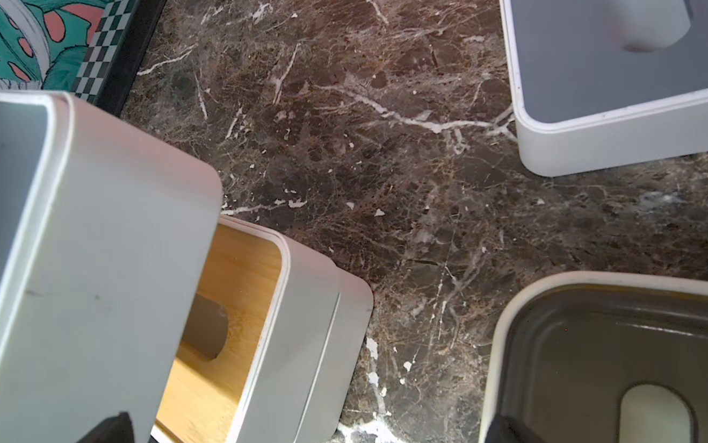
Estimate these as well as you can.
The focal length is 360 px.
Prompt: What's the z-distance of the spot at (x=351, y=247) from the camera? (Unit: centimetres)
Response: 30.5 centimetres

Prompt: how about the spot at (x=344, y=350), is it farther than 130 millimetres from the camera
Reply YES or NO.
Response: YES

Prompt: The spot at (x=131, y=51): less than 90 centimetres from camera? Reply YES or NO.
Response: YES

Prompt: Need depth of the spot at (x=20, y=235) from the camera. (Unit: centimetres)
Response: 8.5 centimetres

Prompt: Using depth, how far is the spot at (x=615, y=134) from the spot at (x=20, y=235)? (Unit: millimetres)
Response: 261 millimetres

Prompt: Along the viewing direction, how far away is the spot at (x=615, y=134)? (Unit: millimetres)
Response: 211 millimetres

